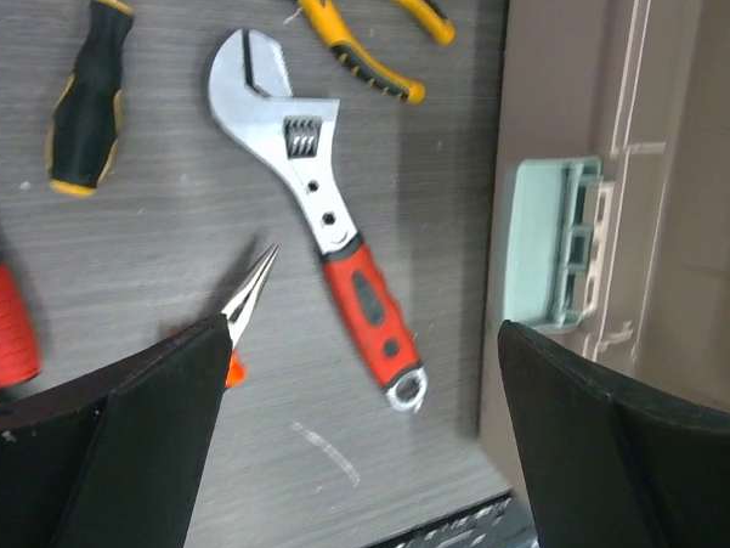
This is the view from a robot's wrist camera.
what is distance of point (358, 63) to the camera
About 25.4 centimeters.
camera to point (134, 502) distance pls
About 8.9 centimeters.
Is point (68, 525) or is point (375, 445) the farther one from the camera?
Point (375, 445).
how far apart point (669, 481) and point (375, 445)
About 30.2 centimeters.
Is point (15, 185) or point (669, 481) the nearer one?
Point (669, 481).
